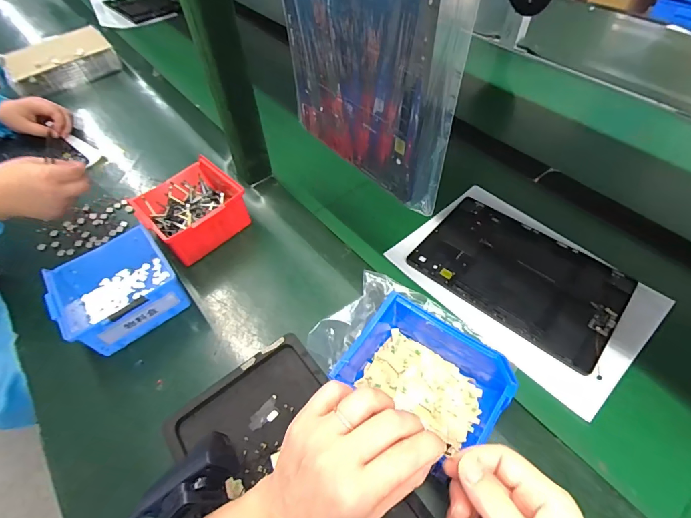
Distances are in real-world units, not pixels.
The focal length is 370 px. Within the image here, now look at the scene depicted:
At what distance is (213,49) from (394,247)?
1.064ft

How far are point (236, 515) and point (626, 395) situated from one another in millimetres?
386

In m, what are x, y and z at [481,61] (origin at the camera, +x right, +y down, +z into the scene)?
(0.337, -0.491, 0.922)

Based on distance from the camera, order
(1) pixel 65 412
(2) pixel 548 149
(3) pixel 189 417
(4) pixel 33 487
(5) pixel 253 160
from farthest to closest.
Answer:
(4) pixel 33 487 → (2) pixel 548 149 → (5) pixel 253 160 → (1) pixel 65 412 → (3) pixel 189 417

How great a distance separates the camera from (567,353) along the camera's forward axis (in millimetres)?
408

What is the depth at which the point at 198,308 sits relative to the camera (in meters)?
0.49

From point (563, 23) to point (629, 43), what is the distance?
0.704ft

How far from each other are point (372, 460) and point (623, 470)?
0.28 m

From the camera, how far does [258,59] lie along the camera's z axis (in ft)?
1.59

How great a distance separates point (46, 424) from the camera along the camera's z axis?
41.7 centimetres

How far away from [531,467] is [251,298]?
1.163ft

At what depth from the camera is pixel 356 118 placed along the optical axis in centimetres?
32.1

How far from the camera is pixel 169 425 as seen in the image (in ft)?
1.24

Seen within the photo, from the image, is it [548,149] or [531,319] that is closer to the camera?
[531,319]

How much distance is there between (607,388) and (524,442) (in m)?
0.11

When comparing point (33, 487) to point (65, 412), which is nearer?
point (65, 412)

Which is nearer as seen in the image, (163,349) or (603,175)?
(163,349)

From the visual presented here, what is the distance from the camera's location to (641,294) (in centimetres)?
44.7

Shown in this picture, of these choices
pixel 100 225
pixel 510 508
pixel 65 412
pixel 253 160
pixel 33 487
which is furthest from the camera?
pixel 33 487

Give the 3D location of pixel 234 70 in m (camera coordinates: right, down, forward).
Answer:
(-0.139, -0.237, 0.465)

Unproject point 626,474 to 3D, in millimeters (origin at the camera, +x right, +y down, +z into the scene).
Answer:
(257, 197, 339)

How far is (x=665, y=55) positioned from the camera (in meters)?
1.02

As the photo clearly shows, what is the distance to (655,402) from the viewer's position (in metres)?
0.38
